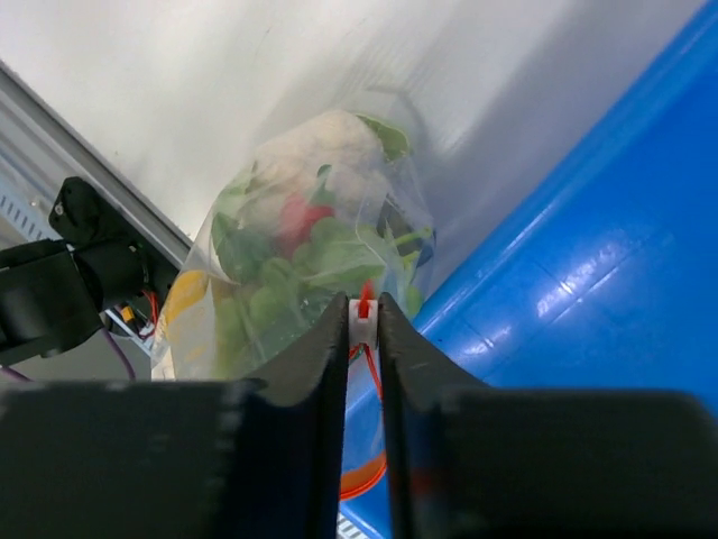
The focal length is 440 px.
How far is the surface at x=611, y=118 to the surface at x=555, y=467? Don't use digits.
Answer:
Twenty centimetres
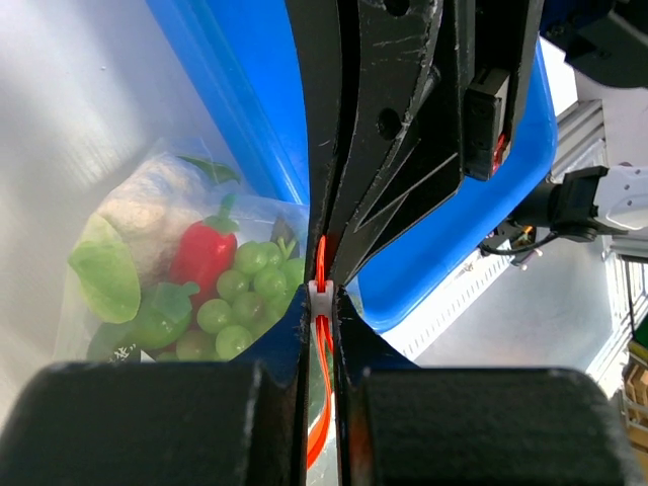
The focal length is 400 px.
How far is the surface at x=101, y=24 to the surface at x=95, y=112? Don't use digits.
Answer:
Six centimetres
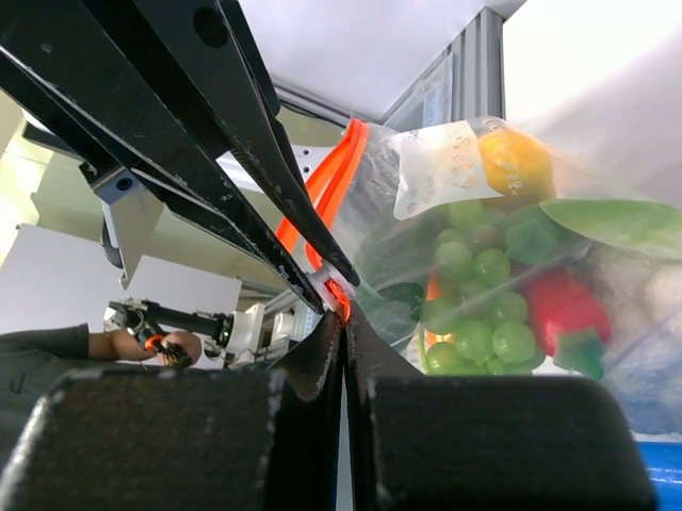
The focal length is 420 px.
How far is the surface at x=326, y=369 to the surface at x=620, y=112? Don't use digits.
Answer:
Thirty-six centimetres
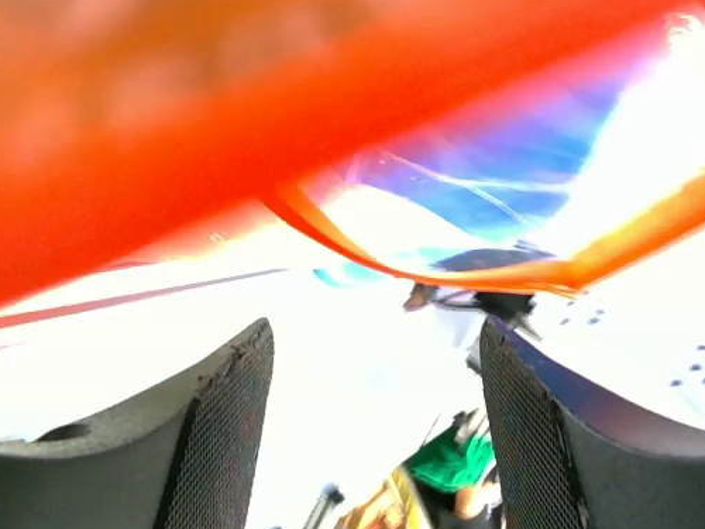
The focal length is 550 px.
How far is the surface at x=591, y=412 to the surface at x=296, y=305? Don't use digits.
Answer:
Forty-one centimetres
